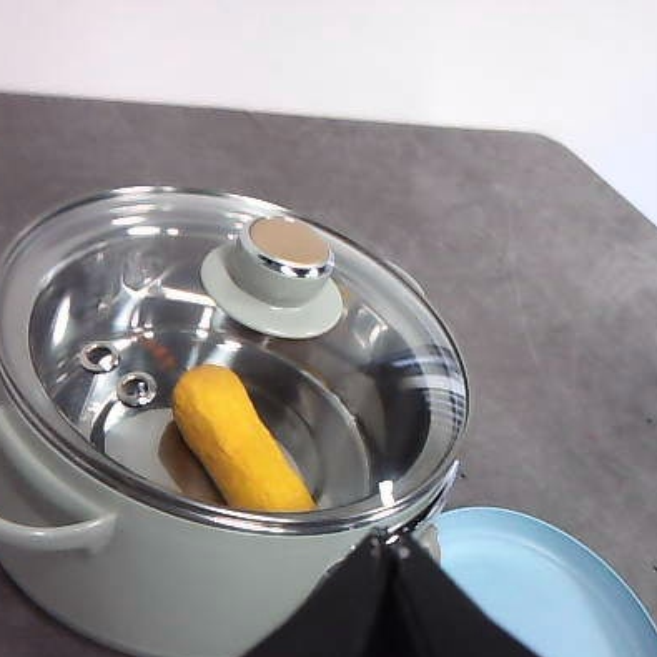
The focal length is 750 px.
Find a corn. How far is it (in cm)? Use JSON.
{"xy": [240, 439], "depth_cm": 40.9}
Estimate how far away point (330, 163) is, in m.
0.837
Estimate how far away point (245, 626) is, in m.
0.340
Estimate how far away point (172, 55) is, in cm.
77.0
